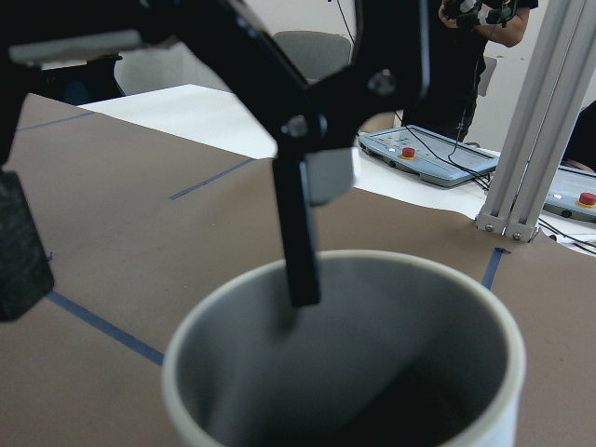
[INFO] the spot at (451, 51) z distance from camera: 55.1 in
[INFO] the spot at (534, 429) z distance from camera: 12.1 in
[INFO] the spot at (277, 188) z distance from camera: 5.0 in
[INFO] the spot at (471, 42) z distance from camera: 55.7 in
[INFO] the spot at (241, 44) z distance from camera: 4.4 in
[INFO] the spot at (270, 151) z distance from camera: 41.6 in
